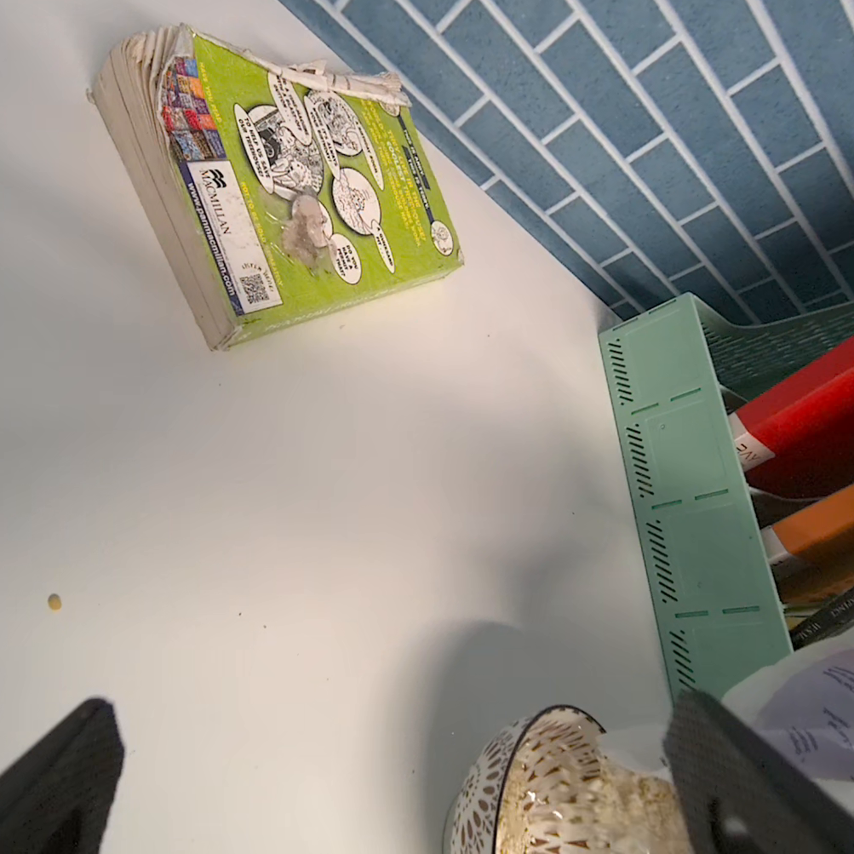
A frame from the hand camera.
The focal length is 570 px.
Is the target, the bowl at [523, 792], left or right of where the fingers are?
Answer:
right
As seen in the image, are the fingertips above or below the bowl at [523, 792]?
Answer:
Above.
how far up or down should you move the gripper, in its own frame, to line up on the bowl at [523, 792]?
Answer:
Down by 17.3 cm.
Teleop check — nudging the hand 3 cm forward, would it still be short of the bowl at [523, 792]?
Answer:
Yep.
